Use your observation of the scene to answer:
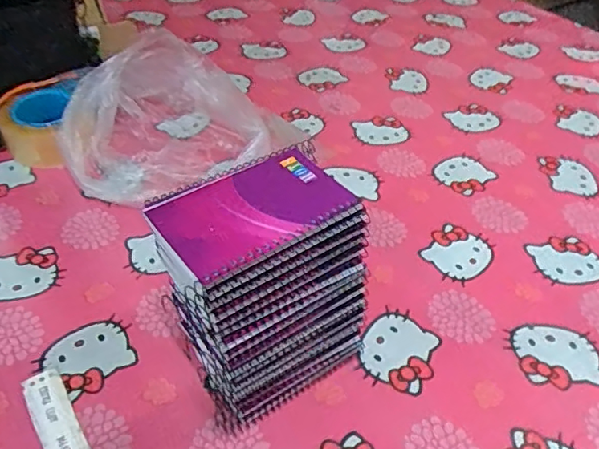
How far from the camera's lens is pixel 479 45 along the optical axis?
3.407ft

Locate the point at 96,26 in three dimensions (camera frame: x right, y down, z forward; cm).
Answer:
(-31.4, -30.7, 84.8)

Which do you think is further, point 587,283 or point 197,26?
point 197,26

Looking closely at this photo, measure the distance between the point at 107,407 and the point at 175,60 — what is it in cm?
50.3

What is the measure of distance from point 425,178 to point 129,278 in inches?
15.72

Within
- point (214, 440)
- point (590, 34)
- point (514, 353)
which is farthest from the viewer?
point (590, 34)

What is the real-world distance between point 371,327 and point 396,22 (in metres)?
0.763

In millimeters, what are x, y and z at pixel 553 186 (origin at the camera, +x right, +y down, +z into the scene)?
(339, -51, 729)

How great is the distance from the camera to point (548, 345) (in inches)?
21.18

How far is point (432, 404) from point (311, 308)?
0.530ft

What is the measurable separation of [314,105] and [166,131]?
0.749 feet

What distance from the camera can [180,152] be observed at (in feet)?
2.385

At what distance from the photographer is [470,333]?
545mm

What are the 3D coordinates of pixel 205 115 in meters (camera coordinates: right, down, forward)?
(-0.136, -0.157, 0.789)

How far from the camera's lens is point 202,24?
1074 mm

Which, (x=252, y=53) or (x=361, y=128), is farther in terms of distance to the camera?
(x=252, y=53)

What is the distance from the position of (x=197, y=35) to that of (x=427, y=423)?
0.823 metres

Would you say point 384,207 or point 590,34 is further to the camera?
point 590,34

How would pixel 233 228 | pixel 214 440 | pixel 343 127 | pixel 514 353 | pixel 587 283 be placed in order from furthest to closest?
pixel 343 127
pixel 587 283
pixel 514 353
pixel 214 440
pixel 233 228

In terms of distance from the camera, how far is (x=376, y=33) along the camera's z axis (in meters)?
1.065

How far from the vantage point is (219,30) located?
1.023 m

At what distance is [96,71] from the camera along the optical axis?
72.4cm

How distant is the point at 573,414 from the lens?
483 millimetres
